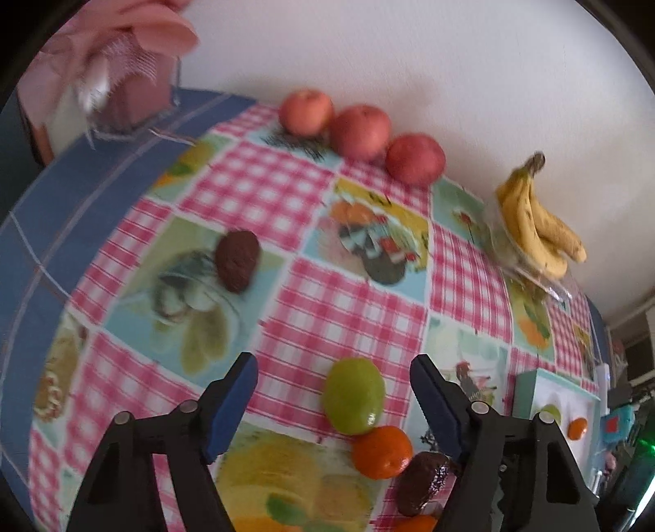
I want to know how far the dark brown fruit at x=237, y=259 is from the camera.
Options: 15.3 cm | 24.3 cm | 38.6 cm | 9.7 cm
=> 15.3 cm
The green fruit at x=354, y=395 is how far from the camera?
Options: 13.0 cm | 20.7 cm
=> 13.0 cm
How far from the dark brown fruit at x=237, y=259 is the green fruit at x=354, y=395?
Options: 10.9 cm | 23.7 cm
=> 10.9 cm
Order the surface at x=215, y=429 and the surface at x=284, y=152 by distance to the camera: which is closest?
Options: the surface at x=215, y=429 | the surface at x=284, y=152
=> the surface at x=215, y=429
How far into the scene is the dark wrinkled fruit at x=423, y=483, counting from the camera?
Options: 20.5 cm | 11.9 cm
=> 11.9 cm
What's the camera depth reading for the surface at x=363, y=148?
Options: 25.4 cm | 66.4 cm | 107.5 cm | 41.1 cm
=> 25.4 cm
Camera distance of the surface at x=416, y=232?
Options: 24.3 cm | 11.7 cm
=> 24.3 cm
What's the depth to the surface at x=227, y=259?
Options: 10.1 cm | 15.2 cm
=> 15.2 cm
